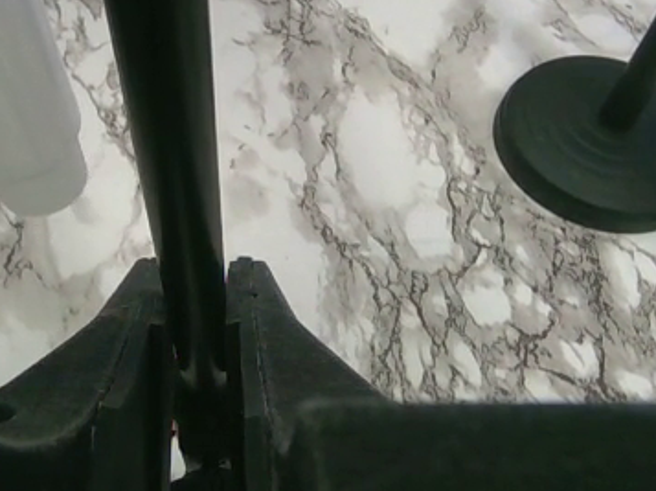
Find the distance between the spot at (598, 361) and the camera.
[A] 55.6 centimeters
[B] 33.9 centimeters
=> [B]
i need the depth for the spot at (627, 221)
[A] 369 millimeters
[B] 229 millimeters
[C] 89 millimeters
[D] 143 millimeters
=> [A]
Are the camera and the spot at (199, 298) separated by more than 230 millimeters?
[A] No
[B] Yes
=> [A]
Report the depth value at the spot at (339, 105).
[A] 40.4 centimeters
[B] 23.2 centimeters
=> [A]
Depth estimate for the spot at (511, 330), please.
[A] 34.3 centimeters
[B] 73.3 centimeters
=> [A]
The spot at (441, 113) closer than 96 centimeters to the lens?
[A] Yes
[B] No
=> [A]
